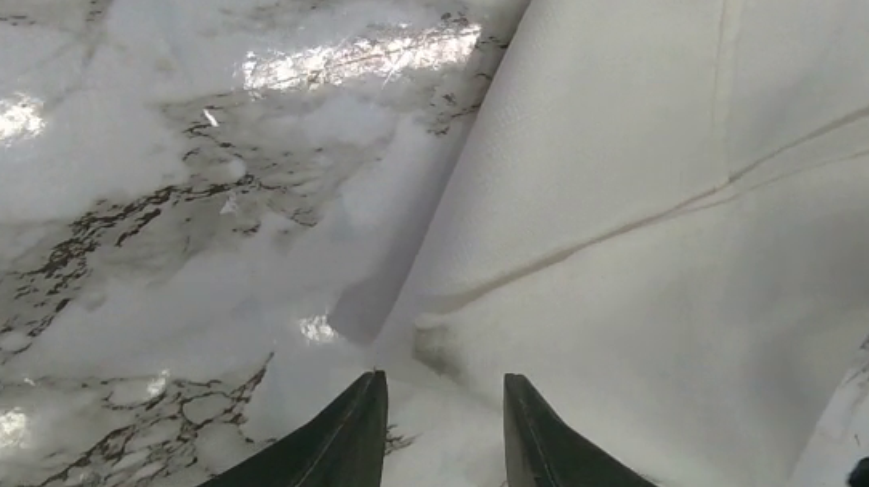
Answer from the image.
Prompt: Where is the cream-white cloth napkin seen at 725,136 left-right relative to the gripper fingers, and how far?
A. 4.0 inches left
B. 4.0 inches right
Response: B.

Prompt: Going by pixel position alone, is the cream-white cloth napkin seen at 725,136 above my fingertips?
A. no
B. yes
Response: B.

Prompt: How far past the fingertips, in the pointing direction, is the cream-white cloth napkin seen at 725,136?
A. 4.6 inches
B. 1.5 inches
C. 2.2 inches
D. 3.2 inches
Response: A.

